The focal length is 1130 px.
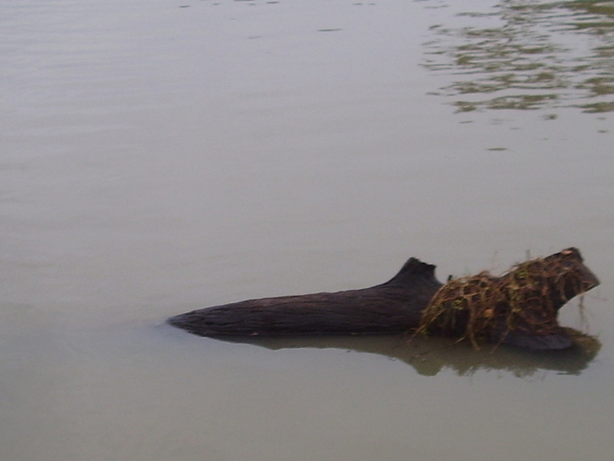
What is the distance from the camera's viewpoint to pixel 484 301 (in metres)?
5.12

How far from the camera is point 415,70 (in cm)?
829

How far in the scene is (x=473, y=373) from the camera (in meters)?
5.07

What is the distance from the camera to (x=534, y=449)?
4507 millimetres

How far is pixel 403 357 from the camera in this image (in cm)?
522

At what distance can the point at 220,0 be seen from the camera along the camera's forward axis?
10333 mm

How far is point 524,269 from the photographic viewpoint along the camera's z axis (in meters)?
5.15
